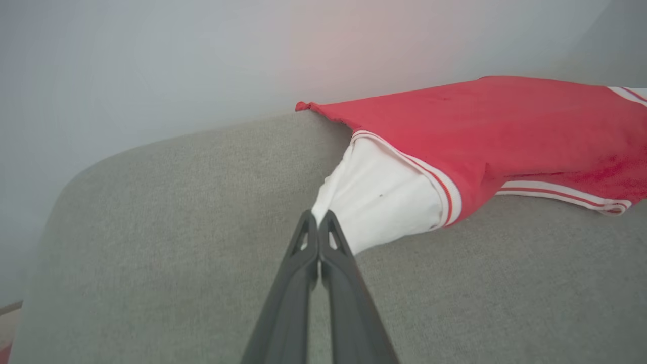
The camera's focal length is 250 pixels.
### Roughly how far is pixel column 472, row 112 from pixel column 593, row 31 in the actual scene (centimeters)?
44.2 cm

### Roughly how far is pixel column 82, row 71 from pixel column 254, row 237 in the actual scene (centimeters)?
35.1 cm

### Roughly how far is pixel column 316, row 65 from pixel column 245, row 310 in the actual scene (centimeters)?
34.8 cm

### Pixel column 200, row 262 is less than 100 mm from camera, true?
nope

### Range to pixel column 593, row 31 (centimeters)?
44.0 cm

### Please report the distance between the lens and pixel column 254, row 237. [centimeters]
23.1 cm

